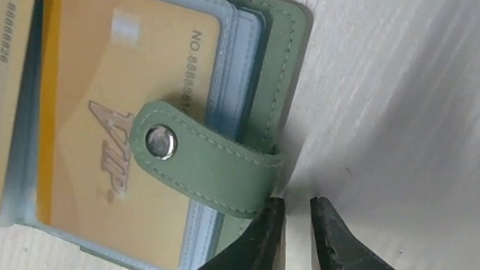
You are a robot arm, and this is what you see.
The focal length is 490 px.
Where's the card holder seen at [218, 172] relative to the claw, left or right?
left

